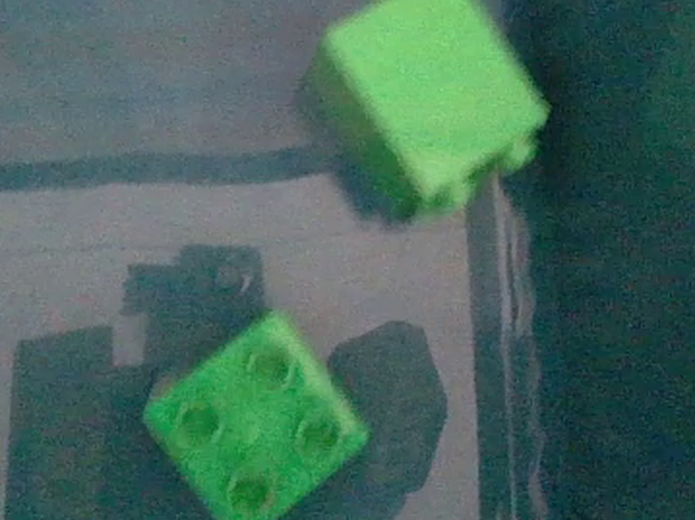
[request] Suppose a caption reads 'the blurred green brick at (426, 87) appears on the right side of the flat green brick at (254, 426)'. Is the caption in error?
[reply] no
[request] Which horizontal direction in the camera image points from the blurred green brick at (426, 87) toward the flat green brick at (254, 426): left or right?
[reply] left
